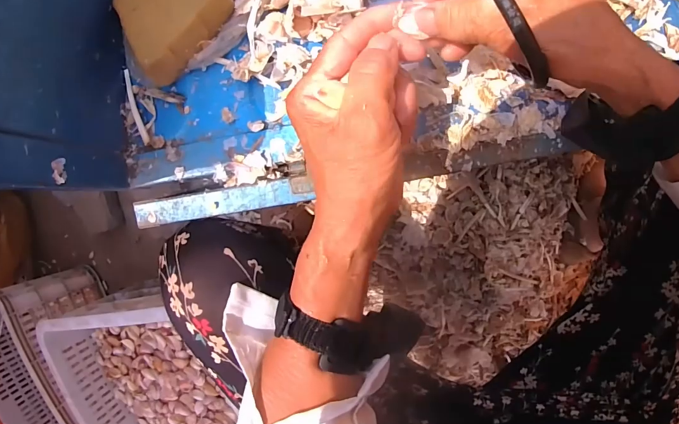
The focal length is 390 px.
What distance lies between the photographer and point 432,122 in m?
0.273

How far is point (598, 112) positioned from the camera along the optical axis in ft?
0.646

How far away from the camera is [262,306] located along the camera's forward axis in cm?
26.6

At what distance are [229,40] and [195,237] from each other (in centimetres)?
15.0

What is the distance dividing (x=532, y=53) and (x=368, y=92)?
8.1 cm

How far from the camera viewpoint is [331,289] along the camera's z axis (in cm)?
22.2

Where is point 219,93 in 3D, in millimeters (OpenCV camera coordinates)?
(-99, -89, 291)

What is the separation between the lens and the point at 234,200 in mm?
291

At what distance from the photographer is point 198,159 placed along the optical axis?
294 millimetres

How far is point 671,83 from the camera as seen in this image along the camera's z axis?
131mm

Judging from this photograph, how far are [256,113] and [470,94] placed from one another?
16.3 centimetres

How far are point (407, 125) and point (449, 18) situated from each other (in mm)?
66

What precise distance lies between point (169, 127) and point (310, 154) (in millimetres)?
155

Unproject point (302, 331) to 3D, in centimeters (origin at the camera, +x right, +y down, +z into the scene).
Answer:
(-2.4, 7.1, 22.6)

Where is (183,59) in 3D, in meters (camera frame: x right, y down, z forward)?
(-0.129, -0.112, 0.276)

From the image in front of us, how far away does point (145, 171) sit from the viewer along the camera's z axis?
0.978 ft

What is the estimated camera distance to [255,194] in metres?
0.290

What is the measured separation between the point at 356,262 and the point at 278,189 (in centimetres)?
9.5
